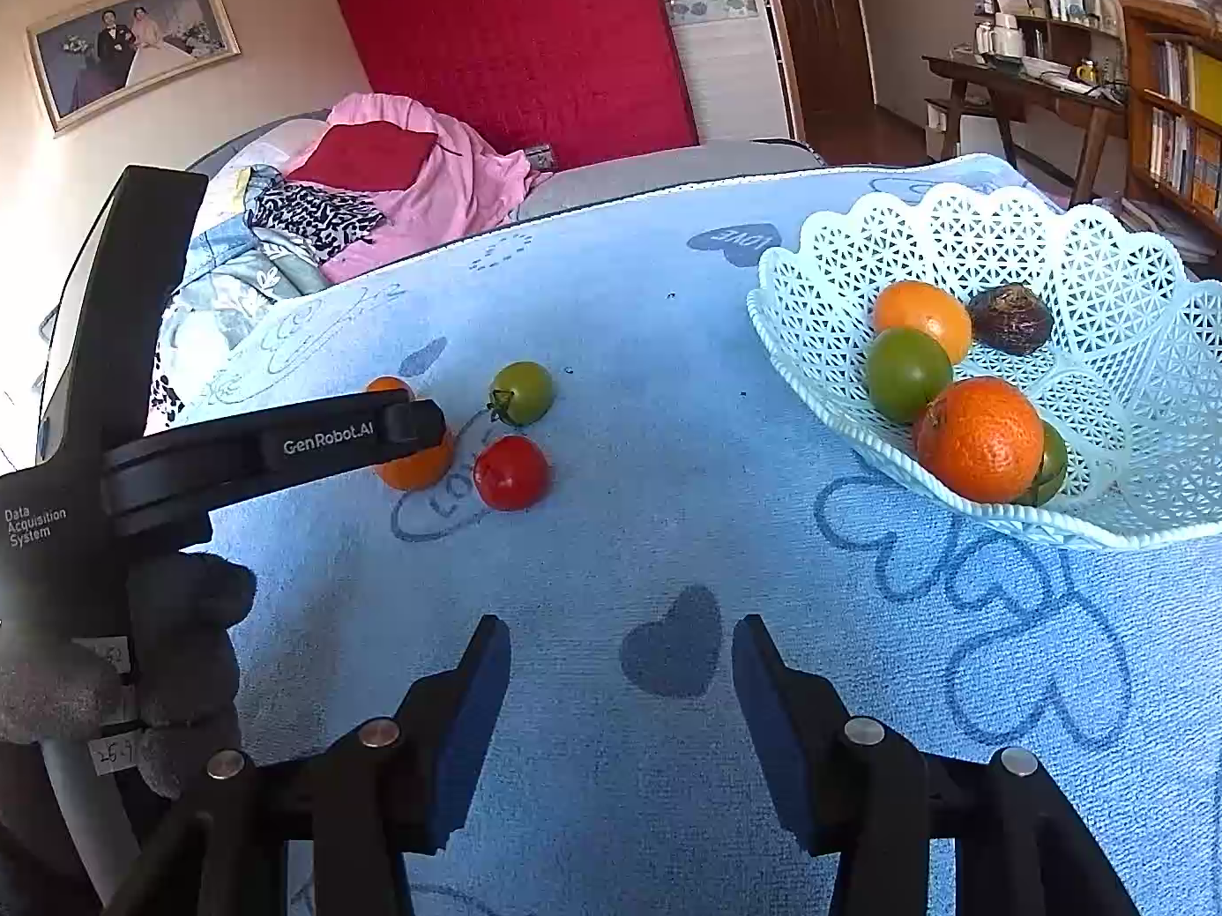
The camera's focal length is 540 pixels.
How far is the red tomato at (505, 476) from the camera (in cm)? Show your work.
Actual size ≈ 2.9 cm
Endpoints: (477, 491), (545, 457)
Size in the image = √((545 − 477)² + (491 − 457)²) = 76 px
Distance = focal length × actual size ÷ size in the image = 540 × 2.9 ÷ 76 = 20.6 cm
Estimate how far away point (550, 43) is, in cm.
208.7
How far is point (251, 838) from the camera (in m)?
0.051
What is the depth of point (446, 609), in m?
0.187
